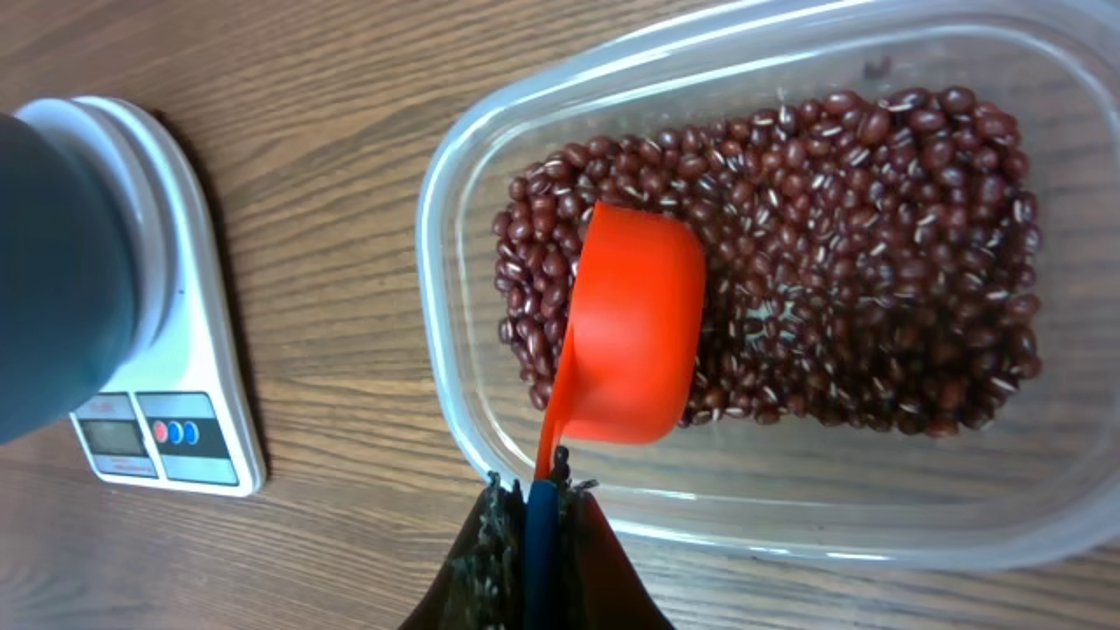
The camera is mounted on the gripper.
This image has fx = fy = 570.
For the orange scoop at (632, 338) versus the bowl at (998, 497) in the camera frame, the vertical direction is up.
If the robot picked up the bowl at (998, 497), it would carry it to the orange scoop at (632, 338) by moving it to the left in the frame.
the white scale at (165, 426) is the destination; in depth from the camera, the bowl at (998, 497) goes farther
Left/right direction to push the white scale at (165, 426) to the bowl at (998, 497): right.
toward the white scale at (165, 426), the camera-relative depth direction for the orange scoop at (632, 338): farther
